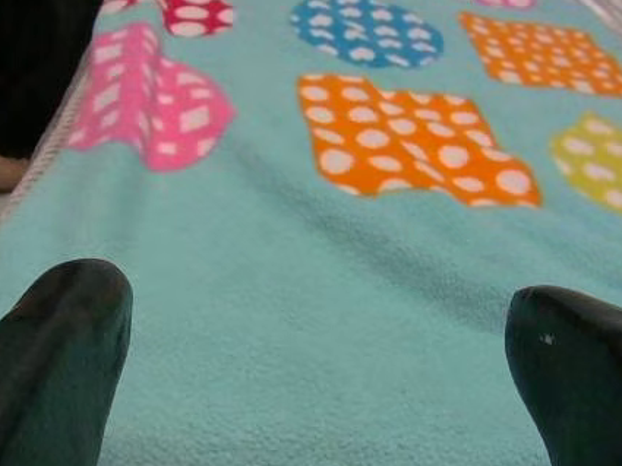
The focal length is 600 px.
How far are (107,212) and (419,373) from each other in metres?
0.161

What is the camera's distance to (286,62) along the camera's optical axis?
0.427 m

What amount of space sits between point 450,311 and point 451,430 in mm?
57

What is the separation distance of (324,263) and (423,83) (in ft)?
0.715

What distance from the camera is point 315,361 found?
23.6 cm

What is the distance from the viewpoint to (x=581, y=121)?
1.433ft

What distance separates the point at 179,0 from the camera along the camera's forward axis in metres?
0.480

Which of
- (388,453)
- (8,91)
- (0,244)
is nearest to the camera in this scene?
(388,453)

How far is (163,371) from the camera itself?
22.1 centimetres

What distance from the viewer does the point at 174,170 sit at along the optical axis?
0.314 m

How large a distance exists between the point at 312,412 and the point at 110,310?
14.6 centimetres

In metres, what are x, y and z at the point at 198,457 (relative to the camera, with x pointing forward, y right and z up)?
(0.200, -0.039, -0.078)

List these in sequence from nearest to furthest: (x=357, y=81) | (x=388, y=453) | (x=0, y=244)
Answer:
1. (x=388, y=453)
2. (x=0, y=244)
3. (x=357, y=81)

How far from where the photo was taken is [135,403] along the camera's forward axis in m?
0.209

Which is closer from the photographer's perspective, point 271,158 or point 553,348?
point 553,348

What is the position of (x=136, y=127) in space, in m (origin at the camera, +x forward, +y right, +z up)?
(0.330, -0.097, 0.058)

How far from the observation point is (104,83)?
352 millimetres

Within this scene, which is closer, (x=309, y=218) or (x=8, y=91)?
(x=309, y=218)

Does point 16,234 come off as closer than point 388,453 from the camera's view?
No

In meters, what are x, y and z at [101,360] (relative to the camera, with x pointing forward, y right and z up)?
(0.084, -0.030, -0.018)

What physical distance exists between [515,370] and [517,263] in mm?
206

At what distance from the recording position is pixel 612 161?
1.313 ft
